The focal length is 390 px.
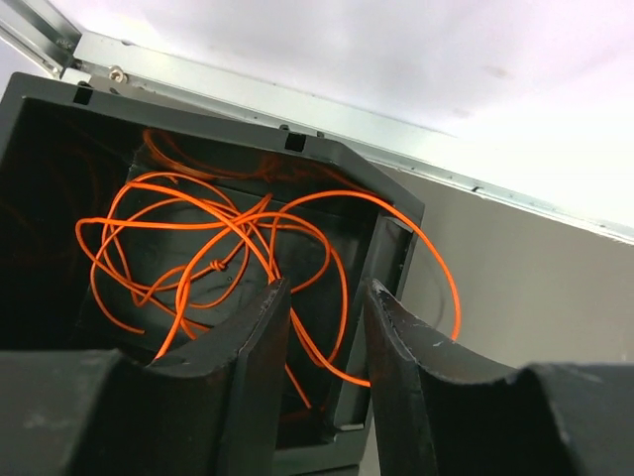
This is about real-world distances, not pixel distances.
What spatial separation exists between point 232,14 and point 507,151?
0.552ft

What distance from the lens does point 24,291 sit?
182 mm

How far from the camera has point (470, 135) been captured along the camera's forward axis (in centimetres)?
22.3

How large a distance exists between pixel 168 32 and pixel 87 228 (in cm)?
12.8

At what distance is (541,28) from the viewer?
0.137 meters

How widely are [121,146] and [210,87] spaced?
7.9cm

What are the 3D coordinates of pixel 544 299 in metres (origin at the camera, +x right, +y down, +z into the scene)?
(0.115, 0.032, 0.199)

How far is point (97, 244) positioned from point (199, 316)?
7.4 cm

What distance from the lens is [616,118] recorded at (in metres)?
0.166

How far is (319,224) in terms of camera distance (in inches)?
8.55

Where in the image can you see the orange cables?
(210, 242)

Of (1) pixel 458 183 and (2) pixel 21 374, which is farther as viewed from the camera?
(1) pixel 458 183

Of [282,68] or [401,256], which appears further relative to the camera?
[282,68]

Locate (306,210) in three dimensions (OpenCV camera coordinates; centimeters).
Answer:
(-0.9, -1.6, 22.0)

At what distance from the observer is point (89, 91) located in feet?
0.507

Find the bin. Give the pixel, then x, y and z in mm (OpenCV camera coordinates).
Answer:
(347,164), at (9, -28, 146)

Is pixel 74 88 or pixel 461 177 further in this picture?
pixel 461 177

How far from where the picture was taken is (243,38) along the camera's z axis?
214mm

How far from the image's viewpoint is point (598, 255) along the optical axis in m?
0.200
